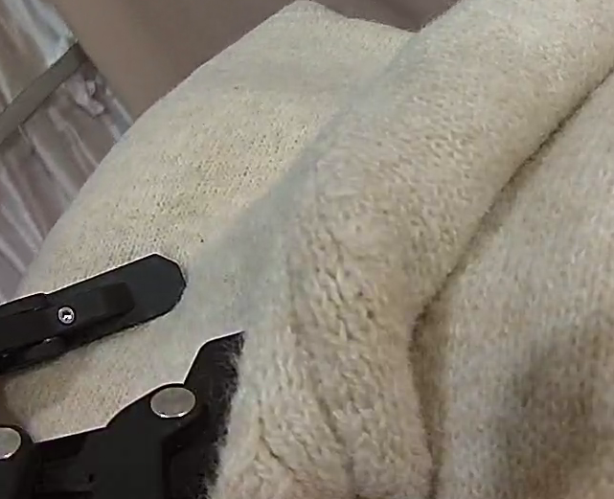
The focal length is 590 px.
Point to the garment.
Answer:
(487,266)

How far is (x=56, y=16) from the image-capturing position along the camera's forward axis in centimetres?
69.2

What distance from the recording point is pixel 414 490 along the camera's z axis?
0.085 m

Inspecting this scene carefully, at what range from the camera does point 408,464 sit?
0.277ft

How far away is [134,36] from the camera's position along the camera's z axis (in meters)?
0.705

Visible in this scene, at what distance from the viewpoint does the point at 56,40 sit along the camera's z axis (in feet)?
2.320

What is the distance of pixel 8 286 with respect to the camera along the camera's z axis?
71.8cm

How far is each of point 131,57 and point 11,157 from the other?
0.208 meters

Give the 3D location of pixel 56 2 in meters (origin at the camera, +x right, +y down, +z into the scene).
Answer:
(-0.325, -0.292, 0.653)

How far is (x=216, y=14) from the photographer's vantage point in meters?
0.673

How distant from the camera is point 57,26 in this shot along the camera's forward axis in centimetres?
69.9

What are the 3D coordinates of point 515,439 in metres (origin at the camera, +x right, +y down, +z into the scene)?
(0.029, 0.029, 0.079)
